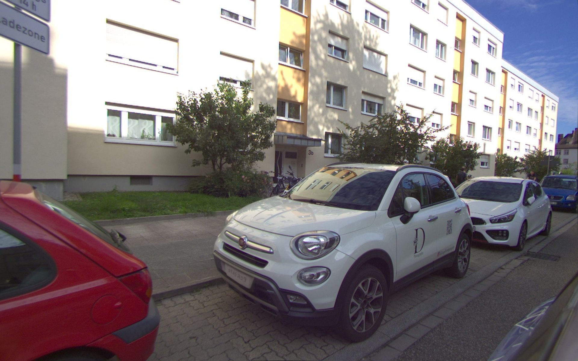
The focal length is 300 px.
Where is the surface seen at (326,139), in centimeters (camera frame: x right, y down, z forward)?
(209, -184, 1527)

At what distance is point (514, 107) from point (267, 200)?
5125 centimetres

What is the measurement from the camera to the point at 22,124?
7326 mm

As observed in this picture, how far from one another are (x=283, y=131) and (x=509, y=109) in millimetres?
39761

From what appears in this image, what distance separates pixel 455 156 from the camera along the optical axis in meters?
21.5

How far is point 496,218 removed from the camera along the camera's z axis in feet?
19.8

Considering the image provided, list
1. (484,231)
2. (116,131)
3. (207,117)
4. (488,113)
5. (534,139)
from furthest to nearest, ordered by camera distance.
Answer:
(534,139) > (488,113) > (116,131) > (207,117) > (484,231)

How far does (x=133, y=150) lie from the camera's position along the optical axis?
11.1 meters

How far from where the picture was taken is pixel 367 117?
61.9ft

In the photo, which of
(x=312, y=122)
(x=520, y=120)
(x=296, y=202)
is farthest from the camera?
(x=520, y=120)

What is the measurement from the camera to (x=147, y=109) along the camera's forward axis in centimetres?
1147

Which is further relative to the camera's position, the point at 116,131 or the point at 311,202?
the point at 116,131

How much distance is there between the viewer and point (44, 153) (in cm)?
761

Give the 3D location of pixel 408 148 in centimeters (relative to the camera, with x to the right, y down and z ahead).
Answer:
(681, -150, 1644)

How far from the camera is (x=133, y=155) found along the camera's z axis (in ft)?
36.4

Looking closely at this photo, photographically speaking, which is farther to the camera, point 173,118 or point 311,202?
point 173,118

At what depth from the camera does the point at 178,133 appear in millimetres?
10303

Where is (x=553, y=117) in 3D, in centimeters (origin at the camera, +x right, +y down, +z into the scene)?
(4795, -1027, 5341)

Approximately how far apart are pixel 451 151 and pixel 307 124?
11.7m

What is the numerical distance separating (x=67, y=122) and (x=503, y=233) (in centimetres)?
1222

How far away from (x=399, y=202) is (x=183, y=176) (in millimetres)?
10631

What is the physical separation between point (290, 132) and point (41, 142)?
10.5m
